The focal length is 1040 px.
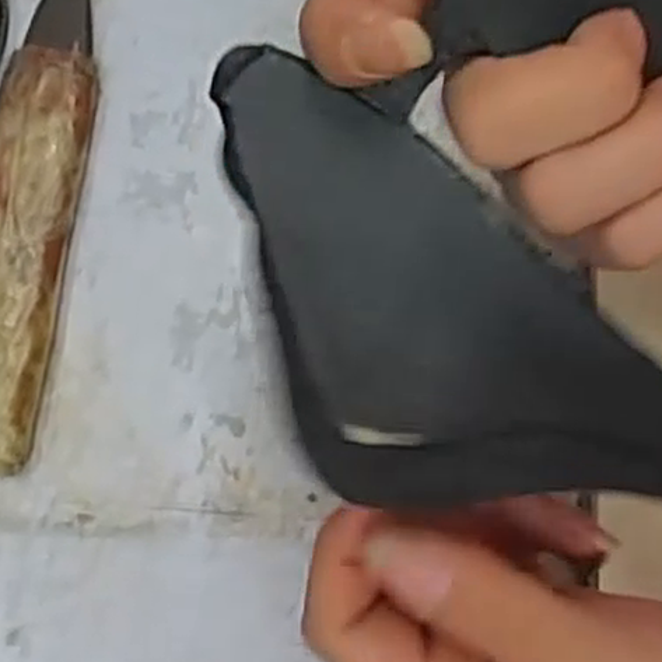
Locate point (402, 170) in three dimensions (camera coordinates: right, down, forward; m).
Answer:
(0.017, -0.038, 0.249)

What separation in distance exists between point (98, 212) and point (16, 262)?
0.04 meters

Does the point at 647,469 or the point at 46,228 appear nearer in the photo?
the point at 647,469

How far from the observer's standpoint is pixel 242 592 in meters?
0.37

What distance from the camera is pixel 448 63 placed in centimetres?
24.4

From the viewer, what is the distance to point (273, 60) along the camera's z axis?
24.9 cm

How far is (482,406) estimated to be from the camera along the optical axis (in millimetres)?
256

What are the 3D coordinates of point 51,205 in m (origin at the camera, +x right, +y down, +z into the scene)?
(-0.103, -0.046, 0.383)

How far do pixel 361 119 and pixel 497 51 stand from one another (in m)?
0.04

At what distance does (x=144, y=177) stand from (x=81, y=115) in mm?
32

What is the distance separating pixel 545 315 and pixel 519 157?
4.2cm

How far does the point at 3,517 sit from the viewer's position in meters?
0.38

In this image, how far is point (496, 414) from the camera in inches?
10.13

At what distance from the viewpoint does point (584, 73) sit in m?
0.23

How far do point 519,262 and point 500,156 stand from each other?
30 millimetres

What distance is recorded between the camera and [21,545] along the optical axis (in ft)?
1.23

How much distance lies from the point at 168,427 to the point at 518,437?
16.4 cm

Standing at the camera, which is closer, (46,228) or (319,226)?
(319,226)

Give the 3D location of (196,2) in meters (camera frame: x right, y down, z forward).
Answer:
(-0.054, -0.132, 0.418)

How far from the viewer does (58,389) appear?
0.39 meters
